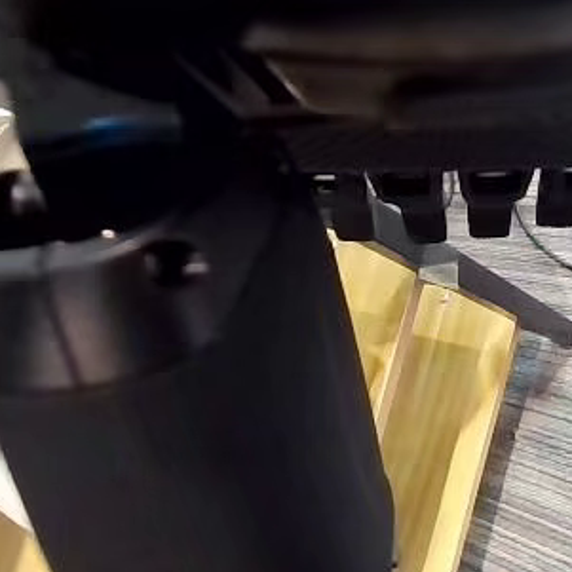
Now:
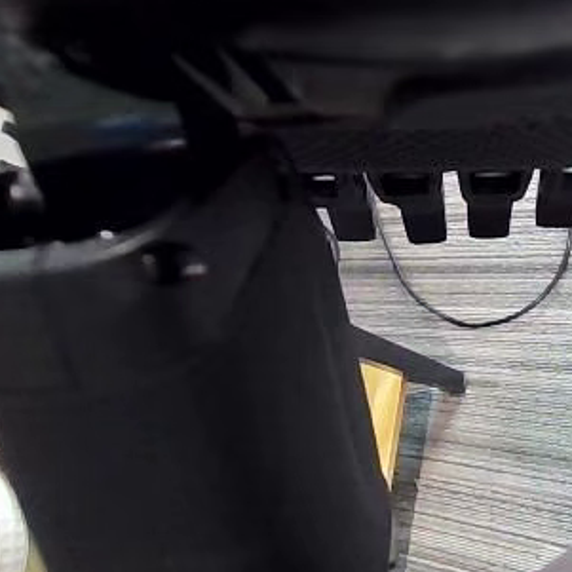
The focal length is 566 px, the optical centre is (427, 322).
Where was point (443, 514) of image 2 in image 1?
[540, 467]
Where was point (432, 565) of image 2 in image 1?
[523, 515]
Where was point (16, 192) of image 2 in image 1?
on the gripper
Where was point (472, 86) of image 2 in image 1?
on the gripper
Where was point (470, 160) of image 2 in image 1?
on the gripper
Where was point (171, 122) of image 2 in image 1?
on the gripper
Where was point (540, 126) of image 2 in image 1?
on the gripper
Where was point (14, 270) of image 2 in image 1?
on the gripper
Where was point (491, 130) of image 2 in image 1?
on the gripper
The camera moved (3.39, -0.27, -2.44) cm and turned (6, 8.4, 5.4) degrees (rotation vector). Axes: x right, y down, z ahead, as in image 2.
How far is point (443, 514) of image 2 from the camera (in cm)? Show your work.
Match in image 1: (540, 467)
Lens distortion: small
Corrected for the turn = (540, 467) rotated by (-6, -8.4, -5.4) degrees = (474, 521)
Shift in x = 474 - 443 = 31 px
Pixels from centre = 474 - 427 = 47 px
Depth = (focal length * move right - pixels from centre * move ahead) / shift = (566 * 3.39 - 47 * (-2.44)) / 31 = (1918.74 - (-114.68)) / 31 = 2033.42 / 31 = 65.6 cm
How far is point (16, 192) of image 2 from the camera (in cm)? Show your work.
Match in image 1: it moves with the camera, so can't triangulate
Estimated depth ≈ 4.4 cm
